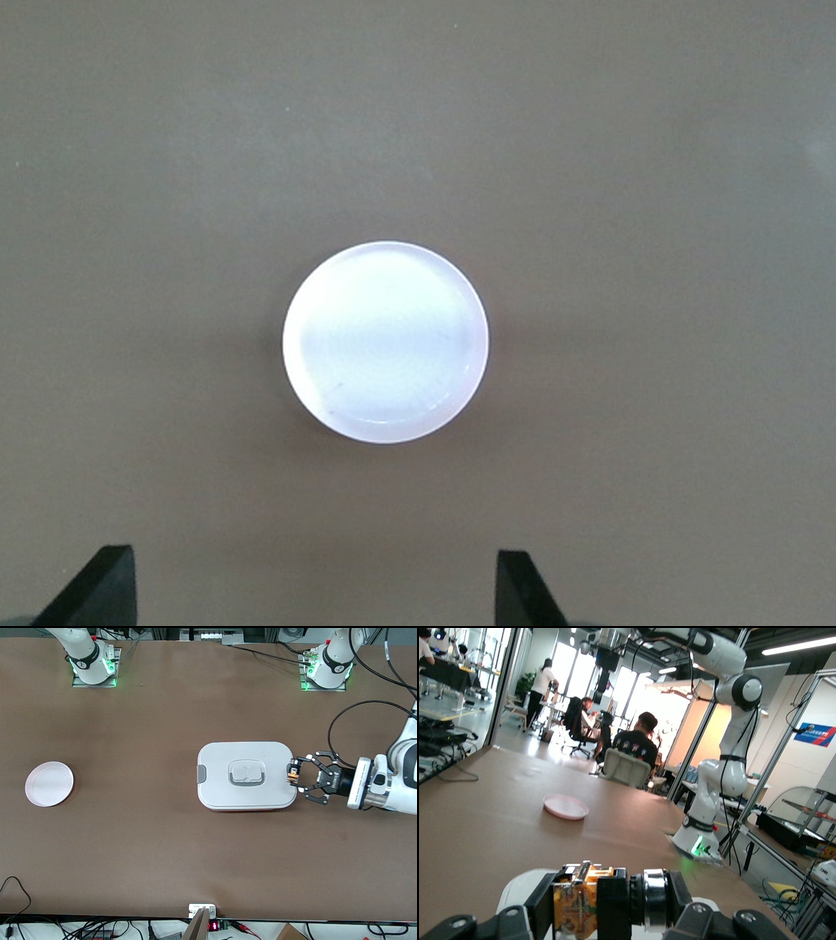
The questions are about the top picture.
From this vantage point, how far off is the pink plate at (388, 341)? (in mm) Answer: approximately 568 millimeters
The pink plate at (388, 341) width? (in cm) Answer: approximately 19 centimeters
